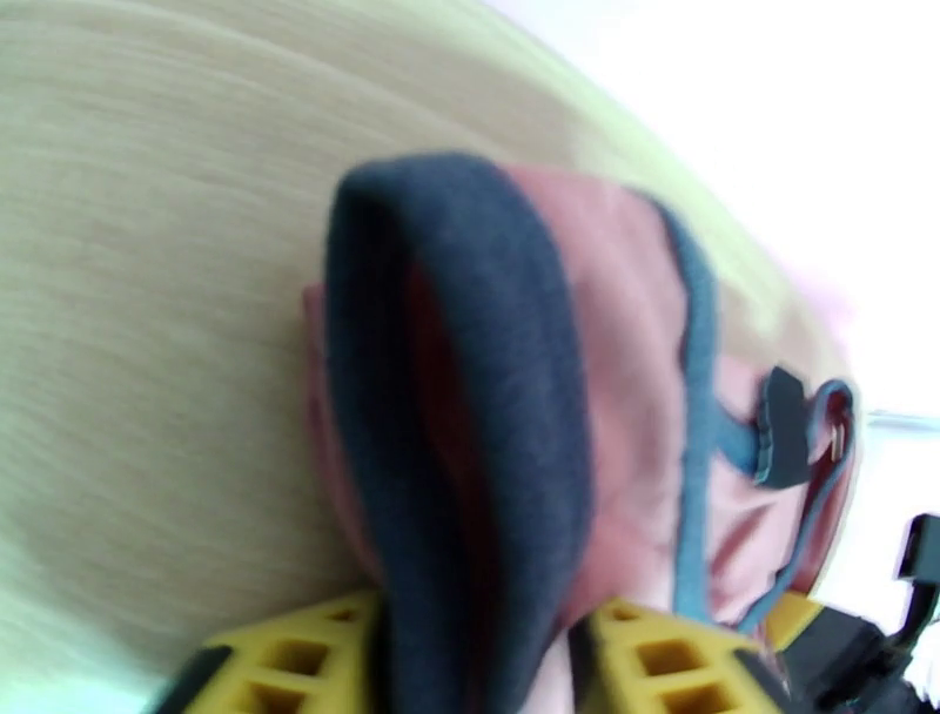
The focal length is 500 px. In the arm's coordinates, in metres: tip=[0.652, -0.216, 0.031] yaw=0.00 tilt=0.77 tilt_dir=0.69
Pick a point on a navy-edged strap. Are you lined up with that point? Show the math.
Navy-edged strap: pixel (471, 389)
Where the gripper would land if it went straight down: (446, 585)
Offset right in the image: about -0.024 m, ignoring height (the point only appears right of the landing spot because of the viewpoint)
Offset up in the image: about 0.046 m
Image right, in the arm's axes = (cos(yaw), sin(yaw)) = (cos(0.00), sin(0.00)) = (1.000, 0.000)
Image up, in the arm's axes = (-sin(yaw), cos(yaw)) = (0.000, 1.000)
Move = offset right * image right + offset up * image up = -0.024 * (1.000, 0.000) + 0.046 * (0.000, 1.000) = (-0.024, 0.046) m
Target = tip + move = (0.652, -0.216) + (-0.024, 0.046) = (0.628, -0.170) m
Distance to move = sqrt((-0.024)^2 + 0.046^2) = 0.052 m
Lined up (within 0.02 m)? 0.052 >= 0.02, so no
